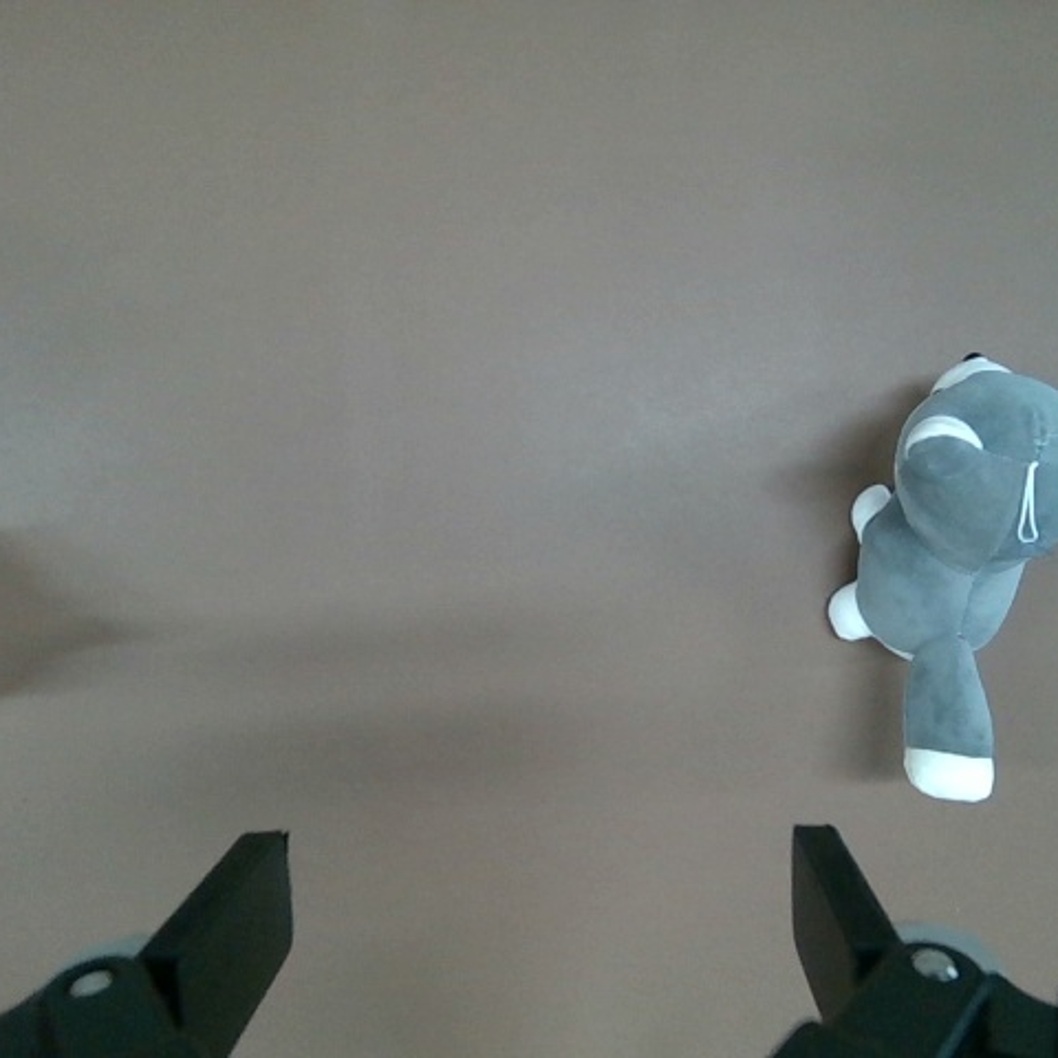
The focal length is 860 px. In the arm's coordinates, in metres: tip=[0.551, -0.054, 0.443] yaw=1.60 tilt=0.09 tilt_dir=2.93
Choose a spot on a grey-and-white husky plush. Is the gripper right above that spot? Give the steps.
Grey-and-white husky plush: at (1006, 463)
Going straight down, the gripper lands at: (564, 597)
Error right in the image: about 0.248 m
Error up in the image: about 0.085 m
Image right, in the arm's axes = (cos(yaw), sin(yaw)) = (cos(1.60), sin(1.60)) = (-0.029, 1.000)
Image up, in the arm's axes = (-sin(yaw), cos(yaw)) = (-1.000, -0.029)
Move = error right * image right + error up * image up = 0.248 * (-0.029, 1.000) + 0.085 * (-1.000, -0.029) = (-0.092, 0.246) m
Target = tip + move = (0.551, -0.054) + (-0.092, 0.246) = (0.459, 0.192) m
Length of the move = sqrt((-0.092)^2 + 0.246^2) = 0.263 m
Lined up (within 0.02 m)? 0.263 >= 0.02, so no
